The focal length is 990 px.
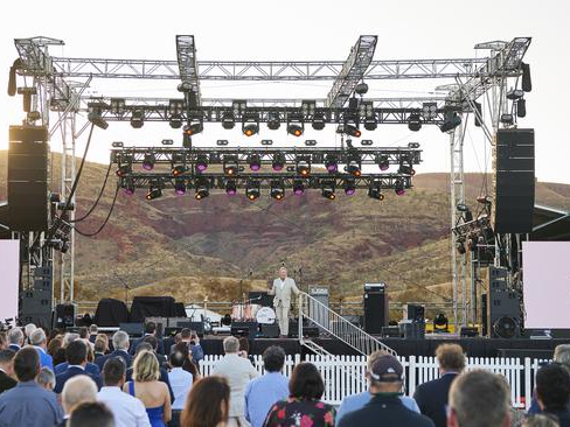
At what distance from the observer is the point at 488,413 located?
3.64 metres

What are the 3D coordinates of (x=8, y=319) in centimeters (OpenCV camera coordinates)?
(-635, 243, 2269)

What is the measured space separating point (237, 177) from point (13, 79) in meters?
8.25

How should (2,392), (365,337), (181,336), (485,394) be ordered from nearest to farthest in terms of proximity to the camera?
(485,394), (2,392), (181,336), (365,337)

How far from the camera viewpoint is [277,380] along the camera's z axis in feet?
25.8

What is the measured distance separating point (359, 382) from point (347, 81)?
934 cm

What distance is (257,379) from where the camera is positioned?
7.94m

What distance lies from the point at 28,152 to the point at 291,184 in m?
10.5

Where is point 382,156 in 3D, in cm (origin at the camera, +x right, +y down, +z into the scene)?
(284, -165, 2891)

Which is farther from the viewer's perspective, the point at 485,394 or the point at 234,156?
the point at 234,156

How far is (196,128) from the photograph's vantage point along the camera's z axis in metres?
25.7

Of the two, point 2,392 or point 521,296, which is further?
point 521,296

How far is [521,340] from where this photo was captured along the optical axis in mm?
21327

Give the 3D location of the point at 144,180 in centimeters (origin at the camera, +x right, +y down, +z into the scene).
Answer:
(-433, -102, 3044)

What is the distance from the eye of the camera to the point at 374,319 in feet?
89.0

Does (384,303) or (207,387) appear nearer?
(207,387)

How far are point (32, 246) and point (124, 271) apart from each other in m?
54.2

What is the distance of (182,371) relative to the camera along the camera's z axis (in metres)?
9.32

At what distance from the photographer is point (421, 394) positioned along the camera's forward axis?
253 inches

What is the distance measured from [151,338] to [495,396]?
7326 mm

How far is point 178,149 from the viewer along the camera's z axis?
94.7 feet

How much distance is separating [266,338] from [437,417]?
14.8 meters

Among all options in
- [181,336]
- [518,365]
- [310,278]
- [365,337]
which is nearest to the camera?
[181,336]
